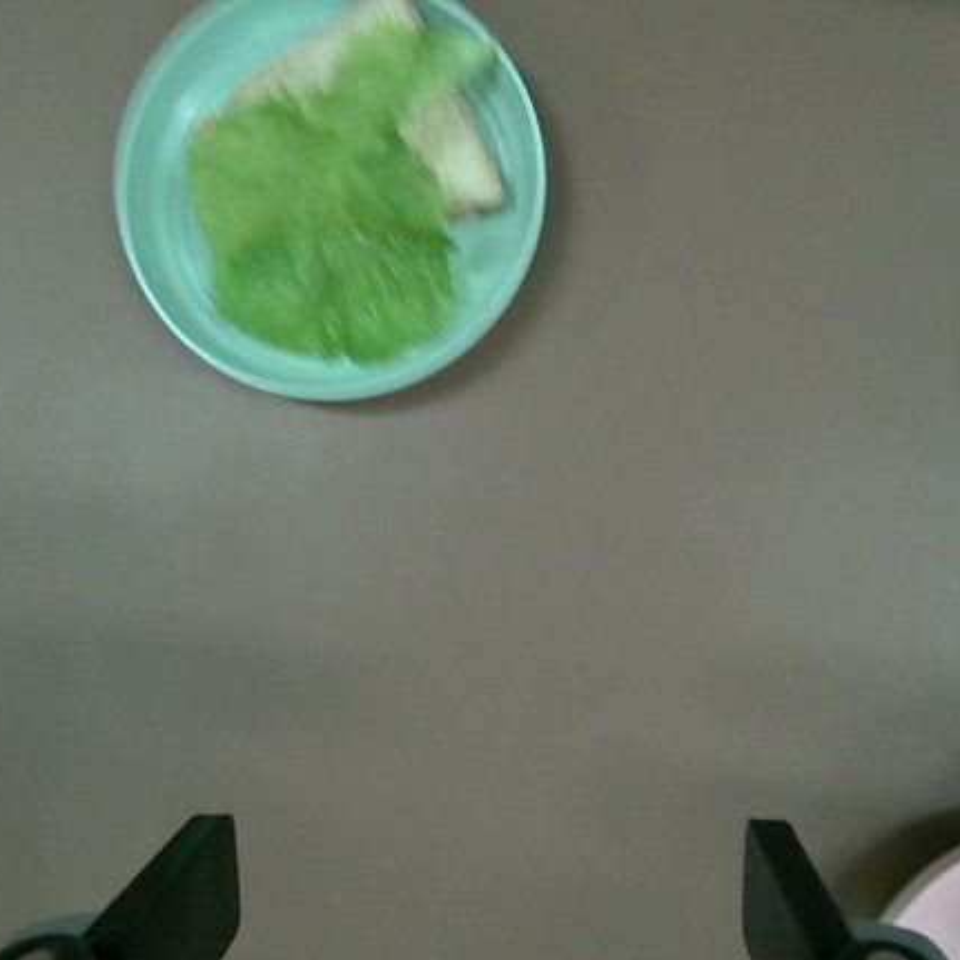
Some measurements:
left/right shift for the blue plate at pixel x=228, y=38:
left 13.9 centimeters
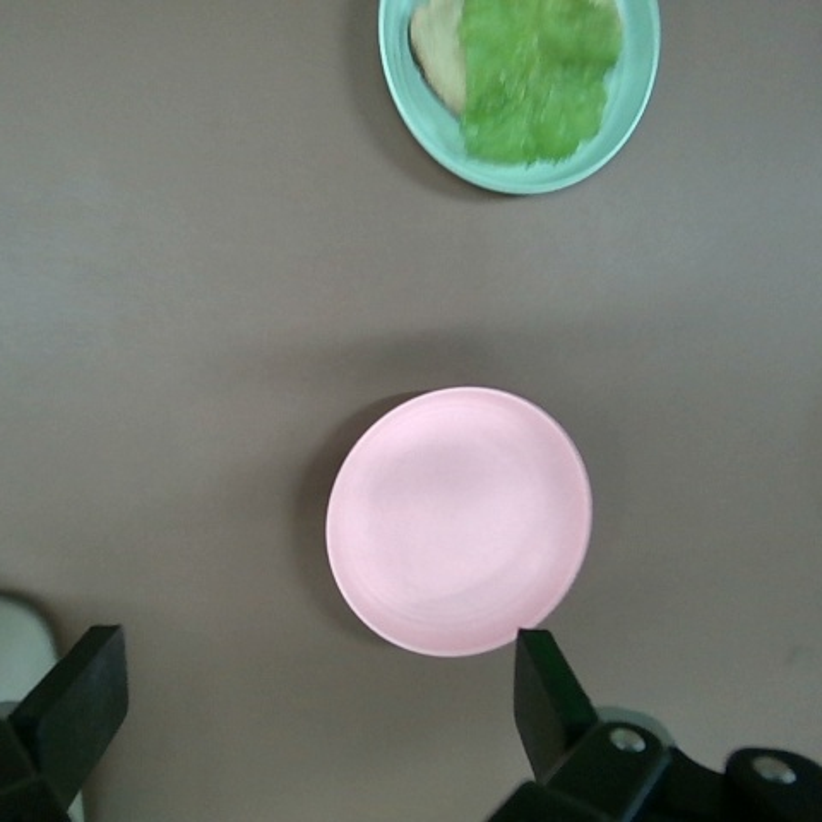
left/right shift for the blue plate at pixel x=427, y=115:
right 5.4 centimeters
